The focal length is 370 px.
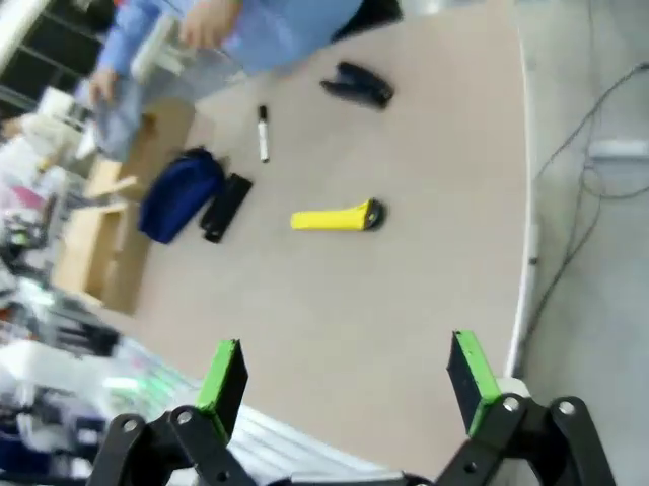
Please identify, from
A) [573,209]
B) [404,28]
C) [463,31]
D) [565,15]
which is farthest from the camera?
[565,15]

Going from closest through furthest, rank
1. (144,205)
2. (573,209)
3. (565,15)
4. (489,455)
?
(489,455)
(144,205)
(573,209)
(565,15)

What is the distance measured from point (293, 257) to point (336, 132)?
0.191 m

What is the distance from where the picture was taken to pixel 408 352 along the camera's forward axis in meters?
0.365

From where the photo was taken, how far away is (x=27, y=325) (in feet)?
6.753

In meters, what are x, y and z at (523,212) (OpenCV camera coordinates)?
(0.197, -0.038, 0.329)

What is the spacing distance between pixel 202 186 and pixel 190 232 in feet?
0.317

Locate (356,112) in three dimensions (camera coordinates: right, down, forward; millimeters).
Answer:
(45, -197, 504)

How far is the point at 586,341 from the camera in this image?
90.6cm

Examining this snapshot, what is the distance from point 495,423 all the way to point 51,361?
101.0cm

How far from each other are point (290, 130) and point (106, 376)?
816 mm

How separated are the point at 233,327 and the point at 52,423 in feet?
8.548

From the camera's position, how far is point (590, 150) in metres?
1.024

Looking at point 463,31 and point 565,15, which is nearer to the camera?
point 463,31

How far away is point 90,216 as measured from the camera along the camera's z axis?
88.2 centimetres

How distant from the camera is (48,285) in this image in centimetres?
198.2

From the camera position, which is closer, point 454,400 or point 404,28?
point 454,400

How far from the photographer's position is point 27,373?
25.40 inches

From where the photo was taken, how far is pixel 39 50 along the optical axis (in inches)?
154.10

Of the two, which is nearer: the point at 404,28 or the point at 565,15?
the point at 404,28

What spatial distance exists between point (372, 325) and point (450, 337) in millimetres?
91

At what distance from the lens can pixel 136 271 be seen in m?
0.759

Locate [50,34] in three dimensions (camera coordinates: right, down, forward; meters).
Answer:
(-4.379, -3.435, 3.942)
